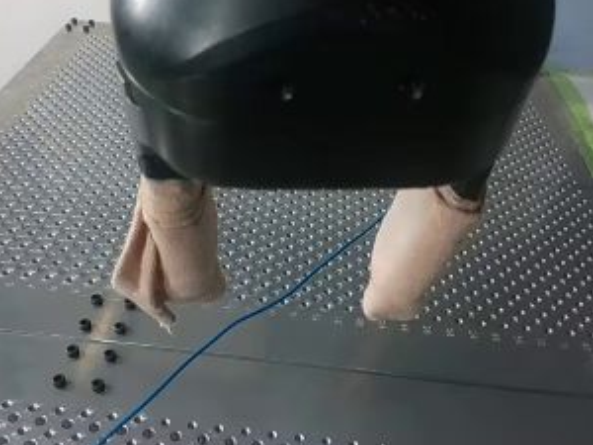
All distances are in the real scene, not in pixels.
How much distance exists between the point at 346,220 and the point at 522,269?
0.186m

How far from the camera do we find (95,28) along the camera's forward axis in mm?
1032

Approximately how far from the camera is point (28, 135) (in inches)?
29.53

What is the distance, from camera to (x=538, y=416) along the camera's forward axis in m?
0.481

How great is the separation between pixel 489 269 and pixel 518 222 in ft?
0.329

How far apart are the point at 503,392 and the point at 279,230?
0.883 ft

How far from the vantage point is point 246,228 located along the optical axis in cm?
63.8

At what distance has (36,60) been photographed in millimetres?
917

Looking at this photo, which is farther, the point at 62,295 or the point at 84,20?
the point at 84,20

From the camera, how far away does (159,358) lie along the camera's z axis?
1.602 feet

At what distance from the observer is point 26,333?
0.496 m

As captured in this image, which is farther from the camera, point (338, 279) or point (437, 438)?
point (338, 279)

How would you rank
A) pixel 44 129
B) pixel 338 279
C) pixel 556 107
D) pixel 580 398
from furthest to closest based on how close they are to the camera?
pixel 556 107, pixel 44 129, pixel 338 279, pixel 580 398

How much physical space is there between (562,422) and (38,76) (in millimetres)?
803

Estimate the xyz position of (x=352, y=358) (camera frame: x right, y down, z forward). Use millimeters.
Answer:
(48, 116, 510)

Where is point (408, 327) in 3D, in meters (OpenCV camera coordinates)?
(0.101, 0.095, 0.546)

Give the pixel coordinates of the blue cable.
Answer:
(232,327)

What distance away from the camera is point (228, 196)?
0.680 m
